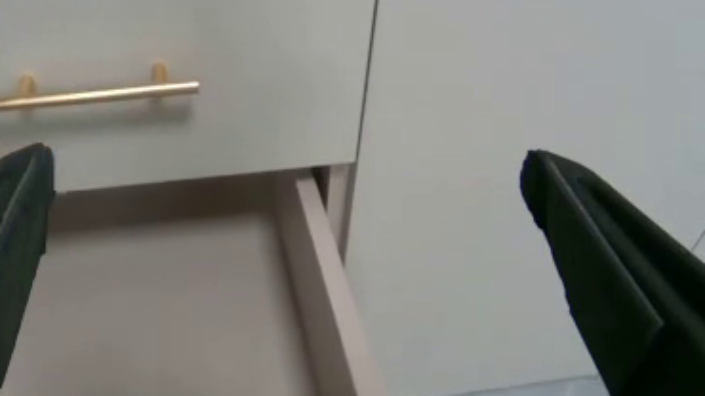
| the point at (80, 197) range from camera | 65 cm |
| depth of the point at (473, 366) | 82 cm |
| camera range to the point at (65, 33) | 36 cm |
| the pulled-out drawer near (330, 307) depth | 46 cm |
